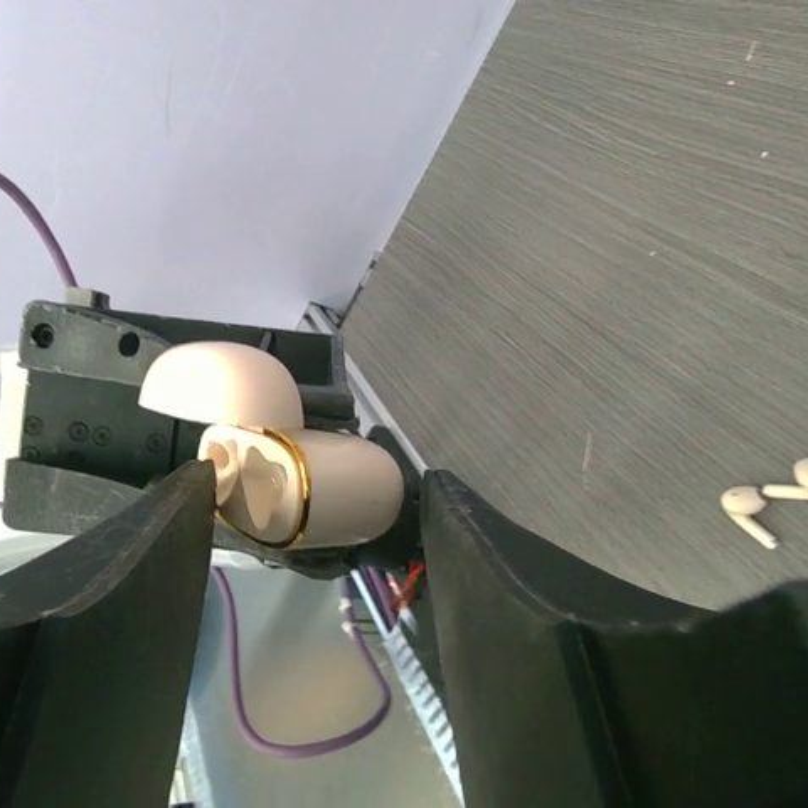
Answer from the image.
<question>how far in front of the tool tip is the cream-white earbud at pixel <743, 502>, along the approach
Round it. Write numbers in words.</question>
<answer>Eight centimetres.</answer>
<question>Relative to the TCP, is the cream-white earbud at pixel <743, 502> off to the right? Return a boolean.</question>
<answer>True</answer>
